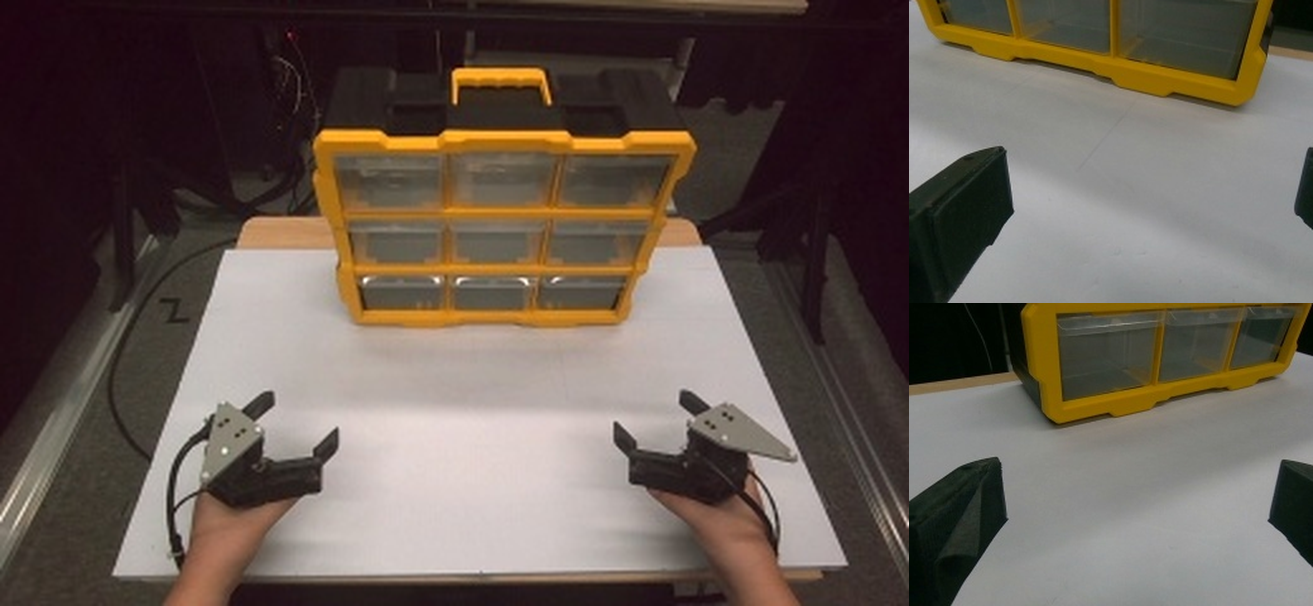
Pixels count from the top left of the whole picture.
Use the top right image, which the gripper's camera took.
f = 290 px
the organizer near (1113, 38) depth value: 27.3 centimeters.
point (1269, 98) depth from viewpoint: 27.1 centimeters.
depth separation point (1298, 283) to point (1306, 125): 9.7 centimeters.
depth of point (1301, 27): 127.5 centimeters.
